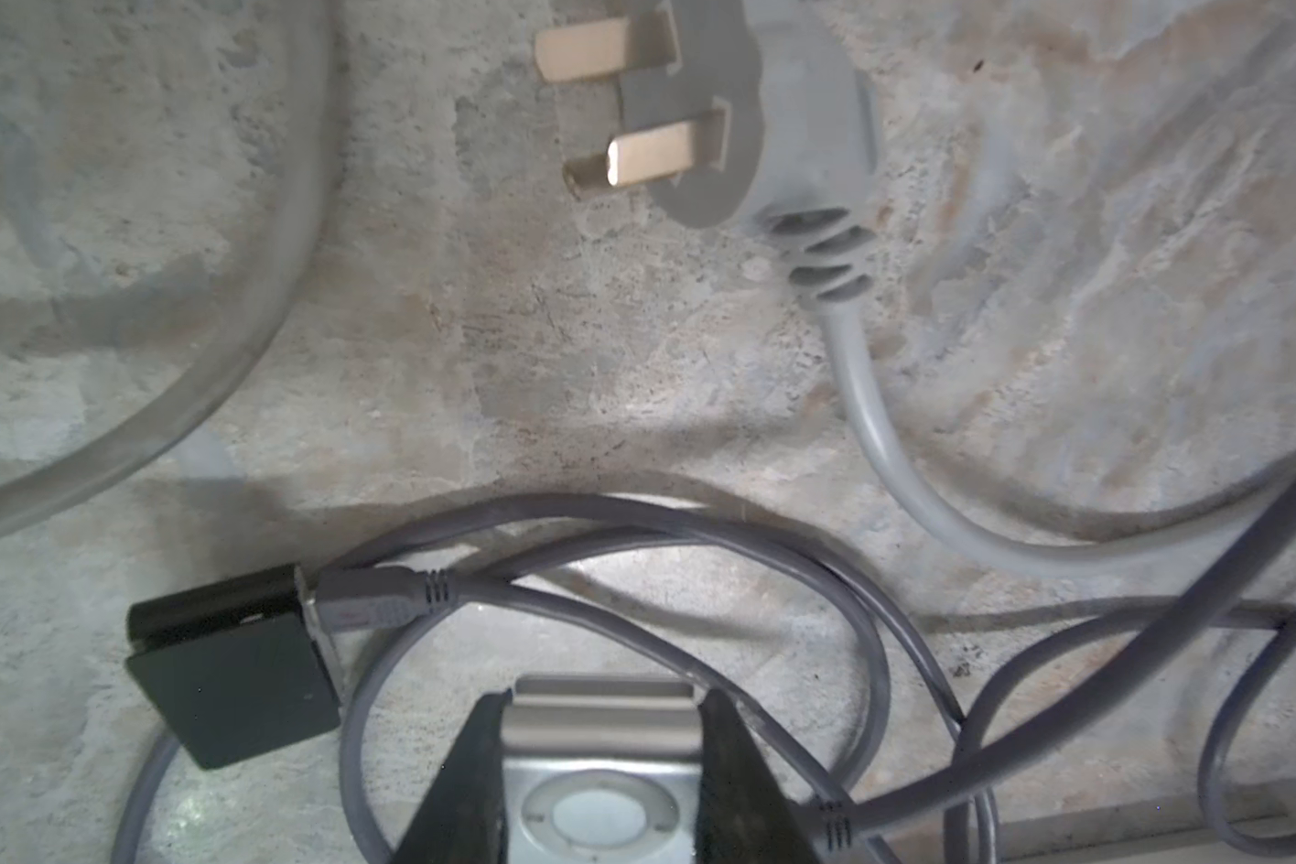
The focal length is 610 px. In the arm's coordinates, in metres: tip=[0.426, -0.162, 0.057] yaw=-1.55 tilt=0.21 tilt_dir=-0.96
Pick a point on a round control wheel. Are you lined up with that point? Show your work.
Round control wheel: at (599, 821)
Spot straight below the gripper: (606, 712)
Error right in the image ≈ -0.004 m
Error up in the image ≈ 0.002 m
Image right, in the arm's axes = (cos(yaw), sin(yaw)) = (cos(-1.55), sin(-1.55)) = (0.021, -1.000)
Image up, in the arm's axes = (-sin(yaw), cos(yaw)) = (1.000, 0.021)
Move = error right × image right + error up × image up = -0.004 × (0.021, -1.000) + 0.002 × (1.000, 0.021) = (0.002, 0.004) m
New position = tip + move = (0.426, -0.162) + (0.002, 0.004) = (0.428, -0.158) m
Length of the move = √(0.002² + 0.004²) = 0.004 m
Lined up (within 0.02 m)? 0.004 < 0.02, so yes
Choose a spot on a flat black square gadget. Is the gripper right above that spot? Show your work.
Flat black square gadget: at (229, 668)
Spot straight below the gripper: (606, 712)
Error right in the image ≈ -0.063 m
Error up in the image ≈ -0.005 m (measured in the arm's xy plane; from this camera angle, the point appears above the landing spot)
Image right, in the arm's axes = (cos(yaw), sin(yaw)) = (cos(-1.55), sin(-1.55)) = (0.021, -1.000)
Image up, in the arm's axes = (-sin(yaw), cos(yaw)) = (1.000, 0.021)
Move = error right × image right + error up × image up = -0.063 × (0.021, -1.000) + (-0.005) × (1.000, 0.021) = (-0.006, 0.063) m
New position = tip + move = (0.426, -0.162) + (-0.006, 0.063) = (0.420, -0.099) m
Length of the move = √((-0.006)² + 0.063²) = 0.063 m
Lined up (within 0.02 m)? 0.063 ≥ 0.02, so no
